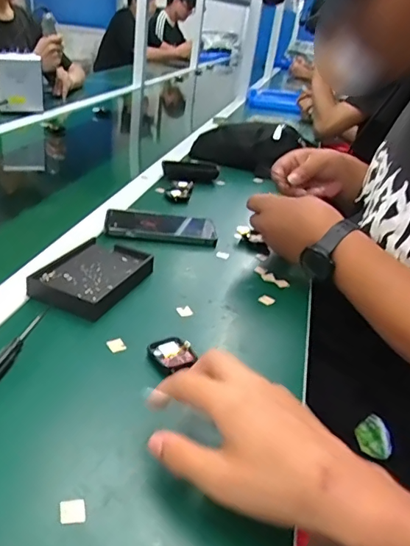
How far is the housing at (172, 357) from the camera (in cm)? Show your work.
Edge pixels: (150, 359), (190, 344)
Actual size: about 4.1 cm
Size in pixels = sqrt((190 - 150)^2 + (359 - 344)^2) = 43 px
Focal length: about 480 px
Depth = focal length * actual size / size in pixels = 480 * 4.1 / 43 = 45.8 cm
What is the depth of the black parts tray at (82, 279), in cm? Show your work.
Edge pixels: (27, 294), (152, 257)
Actual size: about 15.5 cm
Size in pixels = sqrt((152 - 27)^2 + (294 - 257)^2) = 130 px
Depth = focal length * actual size / size in pixels = 480 * 15.5 / 130 = 57.2 cm
